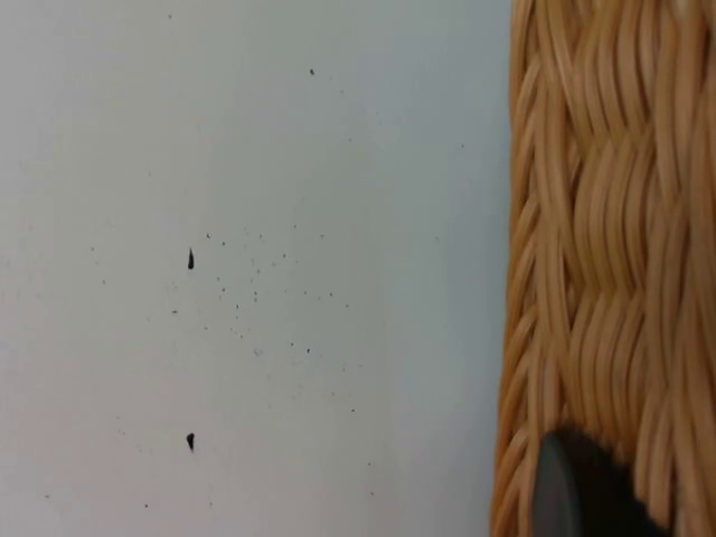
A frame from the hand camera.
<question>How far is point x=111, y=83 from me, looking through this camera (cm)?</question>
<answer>About 20.5 centimeters</answer>
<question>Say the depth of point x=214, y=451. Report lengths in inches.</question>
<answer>About 8.6 inches</answer>
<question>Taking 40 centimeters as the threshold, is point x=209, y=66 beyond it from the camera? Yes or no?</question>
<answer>No</answer>
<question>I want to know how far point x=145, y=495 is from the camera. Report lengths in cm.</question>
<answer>About 21.1 centimeters</answer>
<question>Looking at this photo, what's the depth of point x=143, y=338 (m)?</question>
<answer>About 0.210 meters</answer>
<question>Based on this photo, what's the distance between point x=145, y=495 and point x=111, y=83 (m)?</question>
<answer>About 0.125 meters</answer>
